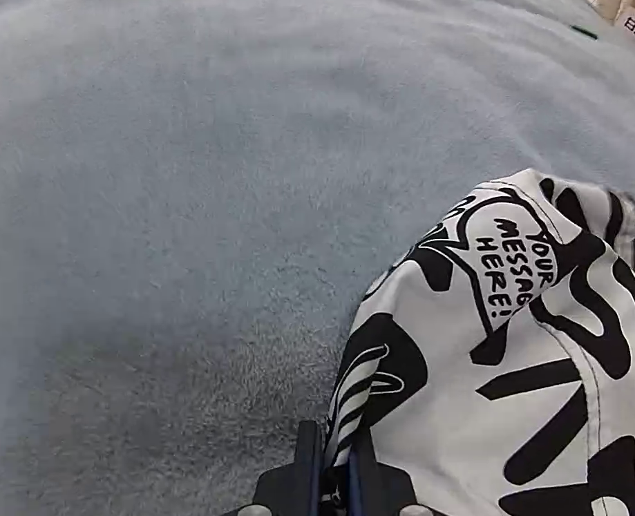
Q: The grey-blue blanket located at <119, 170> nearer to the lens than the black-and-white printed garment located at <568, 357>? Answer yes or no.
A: No
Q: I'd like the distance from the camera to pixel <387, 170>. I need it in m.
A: 0.195 m
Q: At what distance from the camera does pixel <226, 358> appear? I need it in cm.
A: 13.8 cm
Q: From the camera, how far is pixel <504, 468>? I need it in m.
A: 0.114 m
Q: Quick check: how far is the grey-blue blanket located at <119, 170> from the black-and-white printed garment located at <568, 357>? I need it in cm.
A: 19.8 cm
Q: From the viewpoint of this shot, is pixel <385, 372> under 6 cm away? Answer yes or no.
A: No
